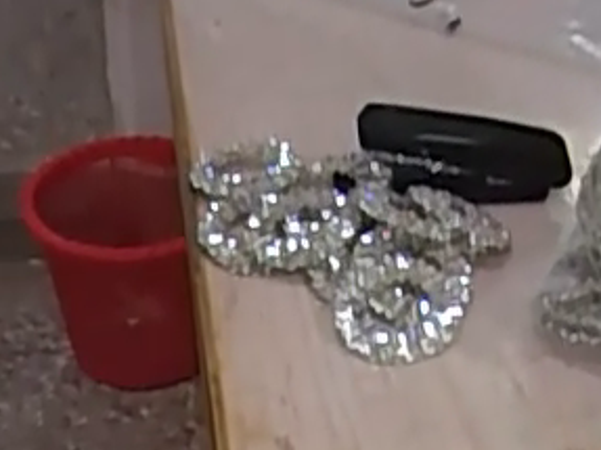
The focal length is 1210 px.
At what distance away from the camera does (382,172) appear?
0.620 meters

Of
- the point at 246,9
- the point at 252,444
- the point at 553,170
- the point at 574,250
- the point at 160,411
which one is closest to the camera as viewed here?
the point at 252,444

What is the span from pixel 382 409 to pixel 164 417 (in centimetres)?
106.7

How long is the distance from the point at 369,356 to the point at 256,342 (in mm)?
51

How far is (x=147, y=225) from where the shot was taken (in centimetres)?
166.9

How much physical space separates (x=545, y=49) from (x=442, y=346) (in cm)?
30.3

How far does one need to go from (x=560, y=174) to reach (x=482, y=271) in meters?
0.088

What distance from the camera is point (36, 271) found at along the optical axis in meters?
1.799

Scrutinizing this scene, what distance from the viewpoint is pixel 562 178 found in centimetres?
62.7

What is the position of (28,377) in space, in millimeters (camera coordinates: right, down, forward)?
(-354, 199, 1587)

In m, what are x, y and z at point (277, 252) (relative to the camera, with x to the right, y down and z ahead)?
(-0.011, 0.013, 0.570)

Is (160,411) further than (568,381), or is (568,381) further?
(160,411)

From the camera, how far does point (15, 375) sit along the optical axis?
159.2 cm

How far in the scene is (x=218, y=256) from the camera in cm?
57.5

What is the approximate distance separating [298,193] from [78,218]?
1121mm

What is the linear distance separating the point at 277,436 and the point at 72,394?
111.6cm

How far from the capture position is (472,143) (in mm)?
621

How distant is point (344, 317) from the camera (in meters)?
0.537

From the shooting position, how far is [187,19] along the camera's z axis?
0.845 metres

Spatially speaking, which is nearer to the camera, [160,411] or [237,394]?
[237,394]

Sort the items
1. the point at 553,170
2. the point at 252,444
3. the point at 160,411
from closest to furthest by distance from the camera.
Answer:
the point at 252,444 → the point at 553,170 → the point at 160,411

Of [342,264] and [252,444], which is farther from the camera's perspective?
[342,264]

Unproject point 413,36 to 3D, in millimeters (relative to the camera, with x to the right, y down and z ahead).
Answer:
(74, -123, 788)
